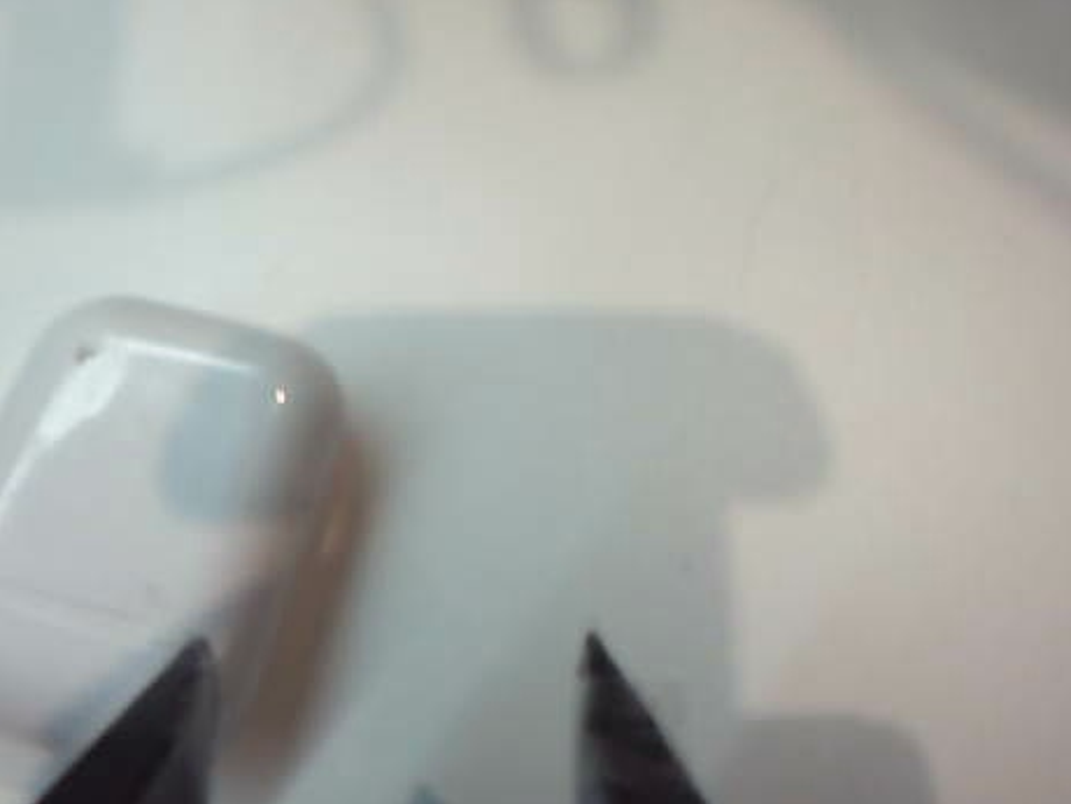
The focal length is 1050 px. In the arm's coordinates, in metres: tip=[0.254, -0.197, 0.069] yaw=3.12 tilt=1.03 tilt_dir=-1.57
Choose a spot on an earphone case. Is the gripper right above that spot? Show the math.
Earphone case: pixel (122, 523)
Spot straight below the gripper: (434, 736)
Gap right in the image ≈ -0.035 m
Gap up in the image ≈ 0.019 m
Image right, in the arm's axes = (cos(yaw), sin(yaw)) = (cos(3.12), sin(3.12)) = (-1.000, 0.022)
Image up, in the arm's axes = (-sin(yaw), cos(yaw)) = (-0.022, -1.000)
Move = gap right × image right + gap up × image up = -0.035 × (-1.000, 0.022) + 0.019 × (-0.022, -1.000) = (0.035, -0.020) m
Target = tip + move = (0.254, -0.197) + (0.035, -0.020) = (0.289, -0.217) m
Distance to move = √(0.035² + (-0.020)²) = 0.040 m
Lined up (within 0.02 m)? 0.040 ≥ 0.02, so no
